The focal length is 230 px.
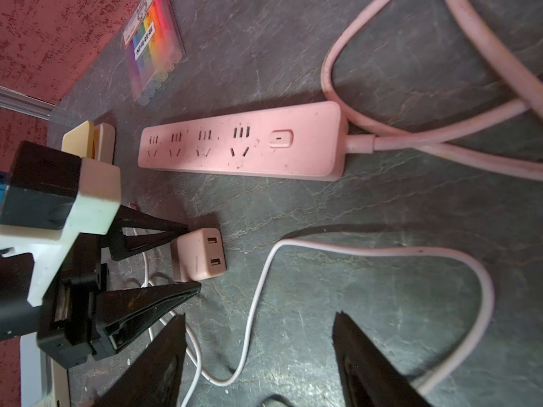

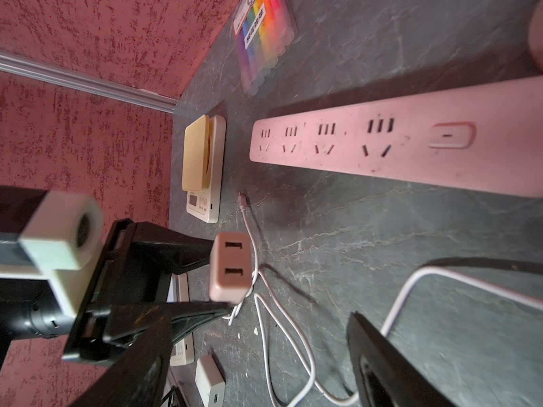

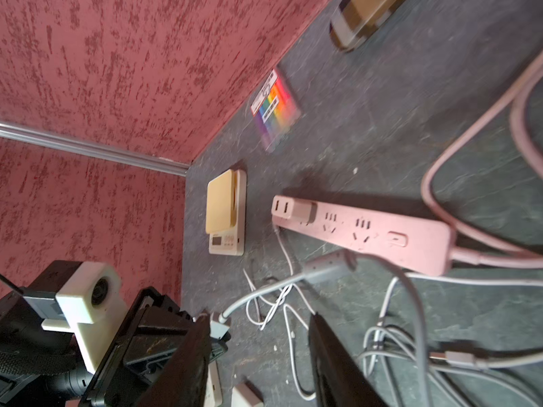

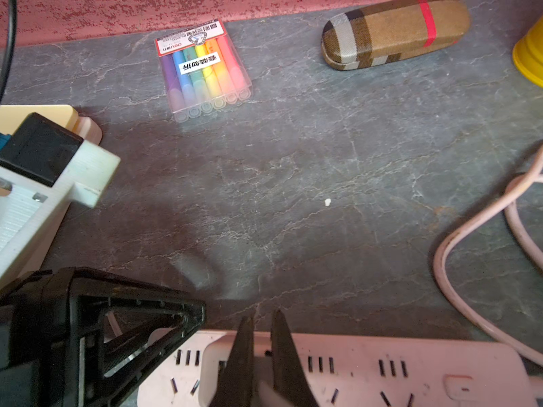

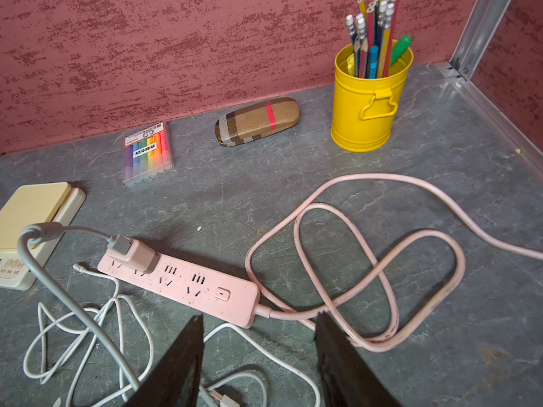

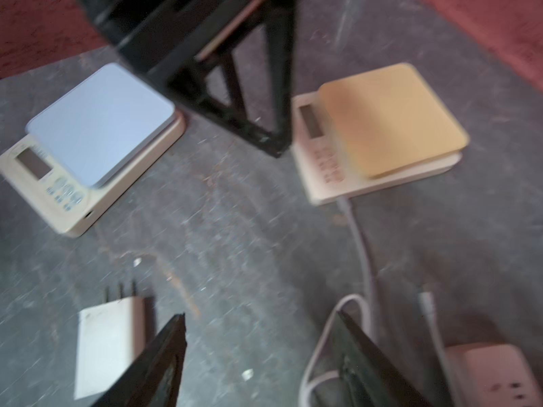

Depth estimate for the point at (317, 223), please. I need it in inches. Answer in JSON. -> {"estimate_in": 9.8}
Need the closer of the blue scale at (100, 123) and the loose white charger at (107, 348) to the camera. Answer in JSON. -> {"estimate": "loose white charger"}
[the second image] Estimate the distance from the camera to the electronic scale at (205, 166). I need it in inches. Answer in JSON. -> {"estimate_in": 15.0}
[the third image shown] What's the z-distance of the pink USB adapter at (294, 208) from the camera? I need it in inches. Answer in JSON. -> {"estimate_in": 11.1}
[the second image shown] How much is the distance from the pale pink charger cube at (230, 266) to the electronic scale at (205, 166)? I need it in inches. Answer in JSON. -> {"estimate_in": 10.3}
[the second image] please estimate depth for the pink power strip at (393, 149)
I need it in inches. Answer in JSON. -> {"estimate_in": 5.5}
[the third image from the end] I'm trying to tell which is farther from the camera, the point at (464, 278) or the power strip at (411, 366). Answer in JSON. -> {"estimate": "point at (464, 278)"}
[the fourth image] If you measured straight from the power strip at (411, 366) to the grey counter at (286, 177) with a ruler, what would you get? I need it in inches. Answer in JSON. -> {"estimate_in": 6.2}
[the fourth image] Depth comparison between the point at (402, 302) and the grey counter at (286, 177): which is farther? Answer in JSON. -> {"estimate": "grey counter at (286, 177)"}
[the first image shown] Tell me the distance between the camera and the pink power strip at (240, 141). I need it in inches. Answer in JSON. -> {"estimate_in": 6.9}
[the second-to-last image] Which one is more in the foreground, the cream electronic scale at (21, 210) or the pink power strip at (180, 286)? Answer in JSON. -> {"estimate": "pink power strip"}
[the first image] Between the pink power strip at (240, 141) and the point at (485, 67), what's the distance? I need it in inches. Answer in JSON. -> {"estimate_in": 5.8}
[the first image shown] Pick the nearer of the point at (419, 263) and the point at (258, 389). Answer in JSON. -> {"estimate": "point at (419, 263)"}
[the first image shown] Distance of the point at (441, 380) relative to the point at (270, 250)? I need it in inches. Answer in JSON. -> {"estimate_in": 4.7}
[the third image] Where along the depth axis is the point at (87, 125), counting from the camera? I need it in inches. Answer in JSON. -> {"estimate_in": 24.5}
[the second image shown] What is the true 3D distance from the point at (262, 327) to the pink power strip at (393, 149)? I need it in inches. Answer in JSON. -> {"estimate_in": 9.2}
